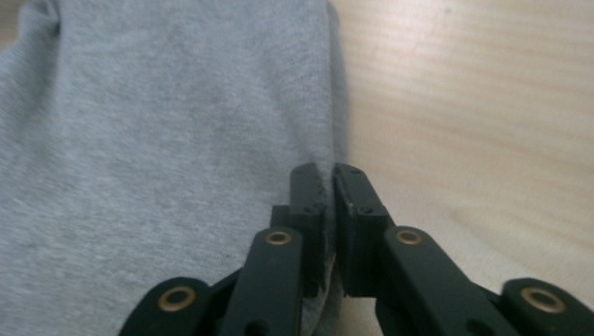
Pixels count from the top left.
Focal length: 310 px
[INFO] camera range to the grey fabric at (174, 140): 14.6 cm
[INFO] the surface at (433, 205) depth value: 12.4 cm
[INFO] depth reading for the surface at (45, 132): 16.5 cm
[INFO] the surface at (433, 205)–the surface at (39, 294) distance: 14.8 cm
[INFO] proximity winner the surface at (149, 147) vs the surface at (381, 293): The surface at (381, 293)
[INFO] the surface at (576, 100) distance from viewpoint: 13.8 cm
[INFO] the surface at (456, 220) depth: 12.1 cm
